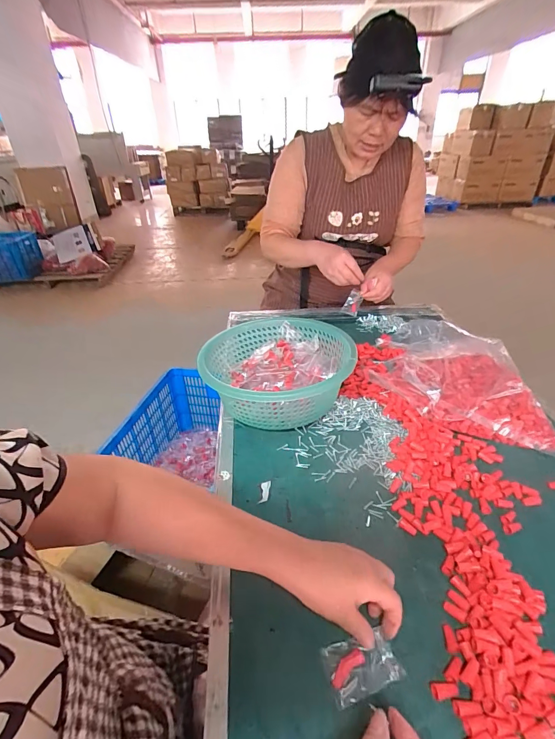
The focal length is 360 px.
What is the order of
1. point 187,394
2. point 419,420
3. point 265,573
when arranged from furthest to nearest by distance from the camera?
point 187,394, point 419,420, point 265,573

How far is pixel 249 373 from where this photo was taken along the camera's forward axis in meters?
0.714

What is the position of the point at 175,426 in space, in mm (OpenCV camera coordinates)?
(-498, 277, 1746)

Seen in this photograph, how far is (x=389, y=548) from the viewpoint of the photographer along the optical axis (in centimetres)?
45.0

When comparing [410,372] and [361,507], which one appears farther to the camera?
[410,372]

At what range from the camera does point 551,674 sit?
331mm

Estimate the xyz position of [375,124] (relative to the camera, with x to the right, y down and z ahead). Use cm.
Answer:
(24.0, -60.1, 87.8)

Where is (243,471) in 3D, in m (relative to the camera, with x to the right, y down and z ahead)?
(-0.052, 0.156, 0.549)

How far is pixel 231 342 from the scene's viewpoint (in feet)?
2.421

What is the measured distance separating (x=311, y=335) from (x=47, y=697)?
64.0 cm

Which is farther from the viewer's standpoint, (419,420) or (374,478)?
(419,420)

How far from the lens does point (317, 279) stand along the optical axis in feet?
3.753

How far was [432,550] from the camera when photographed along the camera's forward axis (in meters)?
0.440

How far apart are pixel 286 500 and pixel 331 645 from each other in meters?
0.182

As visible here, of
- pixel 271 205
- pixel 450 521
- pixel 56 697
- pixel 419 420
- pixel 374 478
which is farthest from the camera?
pixel 271 205

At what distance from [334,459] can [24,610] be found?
0.433m

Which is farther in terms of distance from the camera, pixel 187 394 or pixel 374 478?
pixel 187 394

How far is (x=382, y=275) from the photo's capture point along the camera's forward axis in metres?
0.950

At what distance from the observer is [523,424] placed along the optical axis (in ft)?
1.926

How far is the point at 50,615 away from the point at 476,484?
515 mm

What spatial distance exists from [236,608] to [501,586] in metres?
0.290

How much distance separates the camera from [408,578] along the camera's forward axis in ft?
1.371

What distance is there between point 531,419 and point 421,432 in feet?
0.598
